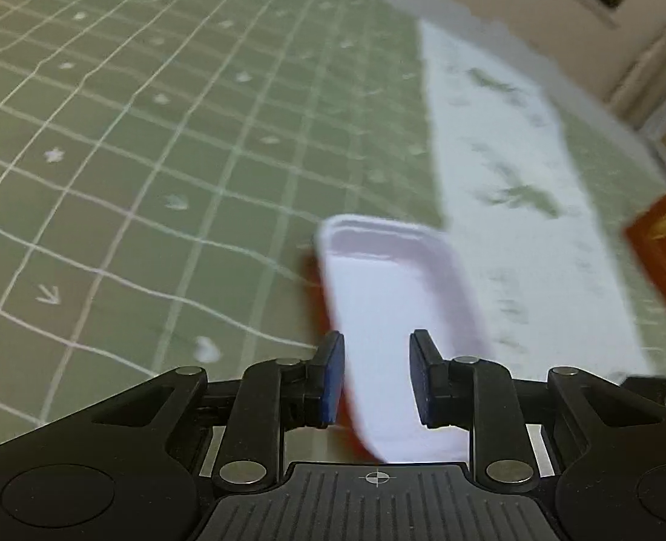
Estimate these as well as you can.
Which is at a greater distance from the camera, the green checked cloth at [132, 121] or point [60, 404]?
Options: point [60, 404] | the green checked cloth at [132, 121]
the green checked cloth at [132, 121]
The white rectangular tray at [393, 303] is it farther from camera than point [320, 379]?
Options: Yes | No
Yes
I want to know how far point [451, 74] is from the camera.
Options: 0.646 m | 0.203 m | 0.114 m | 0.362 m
0.646 m
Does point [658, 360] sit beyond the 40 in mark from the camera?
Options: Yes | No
No
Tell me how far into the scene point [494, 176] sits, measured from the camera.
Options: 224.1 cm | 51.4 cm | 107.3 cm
51.4 cm
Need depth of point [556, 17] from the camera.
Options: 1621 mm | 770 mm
1621 mm
